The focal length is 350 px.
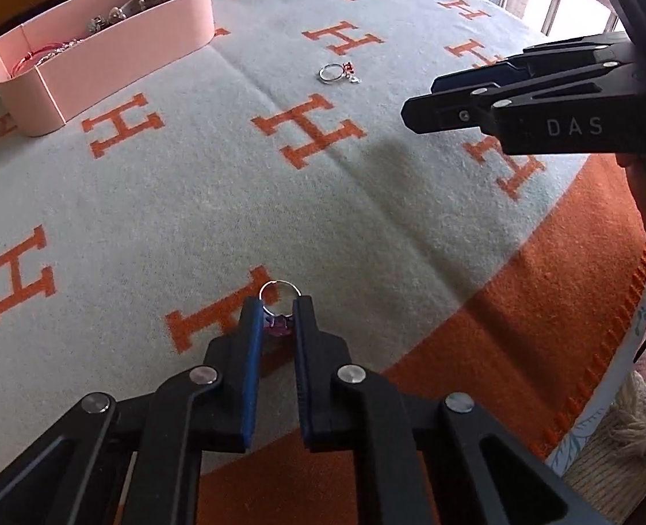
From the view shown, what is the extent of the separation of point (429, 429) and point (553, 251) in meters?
0.13

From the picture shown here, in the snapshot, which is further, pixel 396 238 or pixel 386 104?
pixel 386 104

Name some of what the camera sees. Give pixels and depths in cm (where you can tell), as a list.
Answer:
- blanket [173,194]: 15.3 cm
- ring [279,294]

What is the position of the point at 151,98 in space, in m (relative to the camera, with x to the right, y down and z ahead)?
(-0.105, -0.100, 0.183)

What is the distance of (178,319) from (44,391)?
0.07 metres

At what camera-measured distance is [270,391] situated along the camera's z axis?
0.395 ft

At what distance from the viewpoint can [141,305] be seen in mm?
129

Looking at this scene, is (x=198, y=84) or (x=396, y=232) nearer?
(x=396, y=232)

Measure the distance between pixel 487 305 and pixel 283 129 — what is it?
0.13 meters

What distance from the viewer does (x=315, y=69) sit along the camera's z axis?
0.666 feet

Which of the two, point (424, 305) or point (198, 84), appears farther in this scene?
point (198, 84)

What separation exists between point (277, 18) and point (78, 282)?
0.810 feet

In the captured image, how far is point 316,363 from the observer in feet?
0.29

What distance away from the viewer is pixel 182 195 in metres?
0.15

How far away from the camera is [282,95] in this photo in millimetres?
189

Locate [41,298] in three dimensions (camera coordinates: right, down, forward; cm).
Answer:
(-12.6, 2.2, 12.3)

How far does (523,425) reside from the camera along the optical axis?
0.12 m

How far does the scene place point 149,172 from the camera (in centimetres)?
15.8
